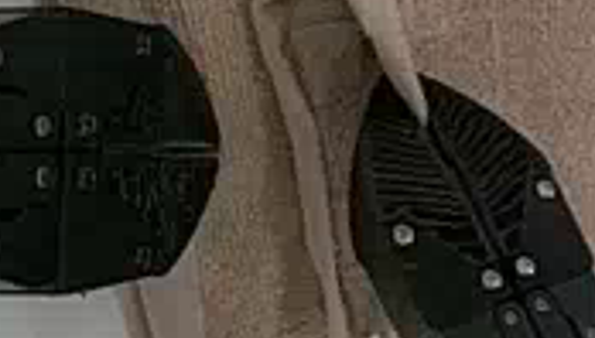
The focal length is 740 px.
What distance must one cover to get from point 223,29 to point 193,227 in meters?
0.055

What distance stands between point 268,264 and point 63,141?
101 millimetres

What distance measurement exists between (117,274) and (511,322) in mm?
93

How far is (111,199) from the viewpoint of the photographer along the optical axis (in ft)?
0.544

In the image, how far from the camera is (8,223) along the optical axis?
147mm

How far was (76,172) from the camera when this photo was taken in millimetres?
158

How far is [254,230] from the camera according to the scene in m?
0.236

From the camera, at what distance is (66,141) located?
156 millimetres

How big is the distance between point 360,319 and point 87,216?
124mm

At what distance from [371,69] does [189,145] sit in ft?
0.220

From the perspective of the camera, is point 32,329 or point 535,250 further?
point 32,329

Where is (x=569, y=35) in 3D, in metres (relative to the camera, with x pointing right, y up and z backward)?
(0.093, 0.046, -0.242)

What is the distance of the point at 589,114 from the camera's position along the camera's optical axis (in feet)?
0.843

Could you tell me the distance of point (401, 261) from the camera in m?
0.191

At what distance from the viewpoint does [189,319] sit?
0.780 feet

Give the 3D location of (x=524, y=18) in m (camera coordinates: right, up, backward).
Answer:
(0.074, 0.050, -0.233)

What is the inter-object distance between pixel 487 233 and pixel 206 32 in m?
0.092

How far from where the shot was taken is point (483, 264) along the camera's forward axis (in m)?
0.191

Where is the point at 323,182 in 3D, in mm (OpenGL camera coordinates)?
(9, -4, -232)

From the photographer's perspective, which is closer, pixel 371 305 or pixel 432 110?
pixel 432 110

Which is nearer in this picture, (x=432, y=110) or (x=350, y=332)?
(x=432, y=110)
